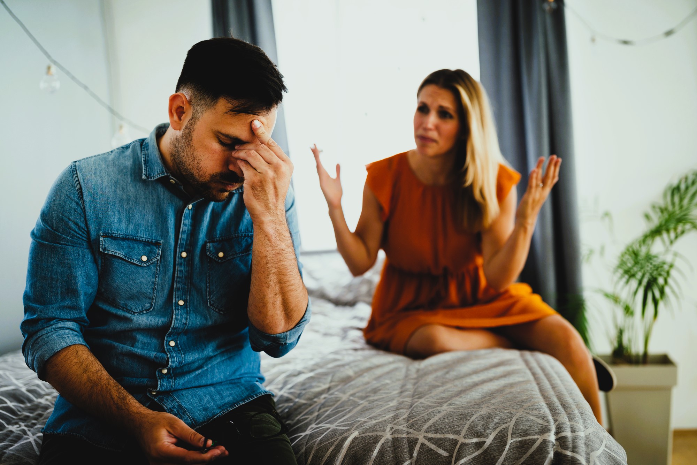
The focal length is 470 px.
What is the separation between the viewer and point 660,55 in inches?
89.1

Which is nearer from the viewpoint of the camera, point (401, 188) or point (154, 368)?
point (154, 368)

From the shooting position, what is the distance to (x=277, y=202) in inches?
38.5

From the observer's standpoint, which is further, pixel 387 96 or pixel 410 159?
pixel 387 96

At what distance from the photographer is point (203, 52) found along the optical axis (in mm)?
959

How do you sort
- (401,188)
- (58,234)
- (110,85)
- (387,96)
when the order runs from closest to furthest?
(58,234)
(401,188)
(387,96)
(110,85)

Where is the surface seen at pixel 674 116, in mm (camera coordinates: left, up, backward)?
(-1570, 558, -2270)

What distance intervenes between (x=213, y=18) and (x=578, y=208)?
6.92 feet

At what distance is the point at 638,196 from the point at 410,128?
124 cm

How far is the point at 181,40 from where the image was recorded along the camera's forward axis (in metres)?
2.53

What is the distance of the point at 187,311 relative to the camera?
974 mm

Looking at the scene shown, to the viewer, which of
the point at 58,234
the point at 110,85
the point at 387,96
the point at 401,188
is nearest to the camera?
the point at 58,234

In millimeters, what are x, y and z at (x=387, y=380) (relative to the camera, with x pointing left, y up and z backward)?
(-97, -373, -1191)

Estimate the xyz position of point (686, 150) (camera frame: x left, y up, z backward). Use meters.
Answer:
(-1.62, 0.39, -2.26)

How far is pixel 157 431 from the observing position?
79cm

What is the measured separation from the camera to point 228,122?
944mm

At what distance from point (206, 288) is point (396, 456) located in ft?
1.66

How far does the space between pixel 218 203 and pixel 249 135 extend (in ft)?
0.61

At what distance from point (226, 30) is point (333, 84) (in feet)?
2.16

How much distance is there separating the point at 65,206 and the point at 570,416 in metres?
1.03

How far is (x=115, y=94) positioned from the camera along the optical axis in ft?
8.38

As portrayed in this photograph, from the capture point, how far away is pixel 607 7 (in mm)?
2305

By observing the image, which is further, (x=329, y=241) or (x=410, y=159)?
(x=329, y=241)
